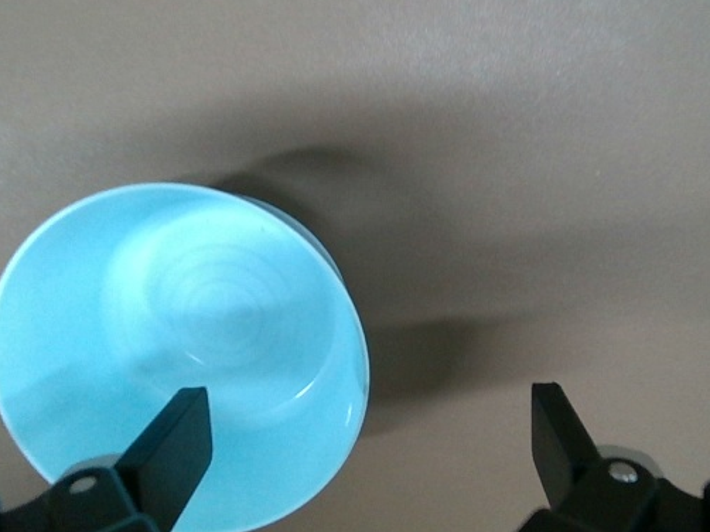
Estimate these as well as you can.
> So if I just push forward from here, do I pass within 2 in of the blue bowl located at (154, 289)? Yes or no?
no
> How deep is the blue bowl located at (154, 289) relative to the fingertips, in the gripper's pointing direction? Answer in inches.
2.2 in
